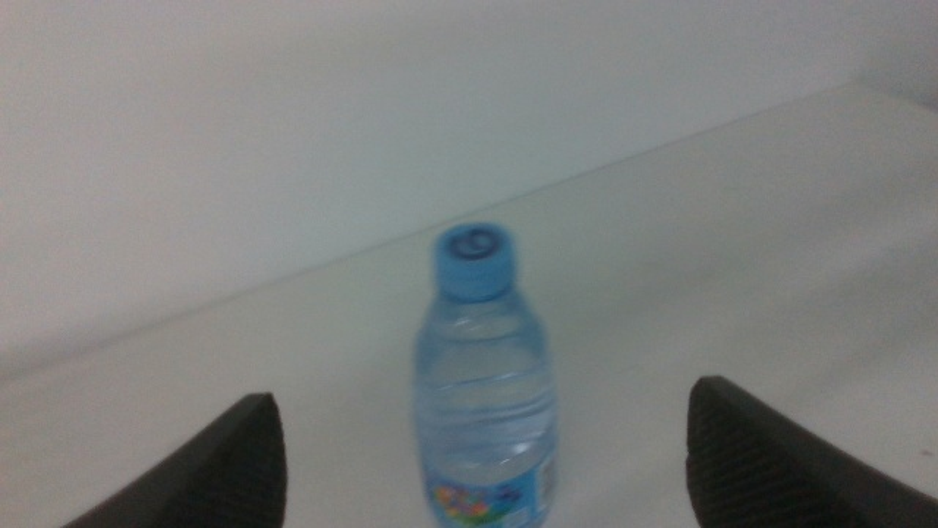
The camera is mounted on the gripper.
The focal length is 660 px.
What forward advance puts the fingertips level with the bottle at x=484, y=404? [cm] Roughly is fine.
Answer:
Approximately 14 cm
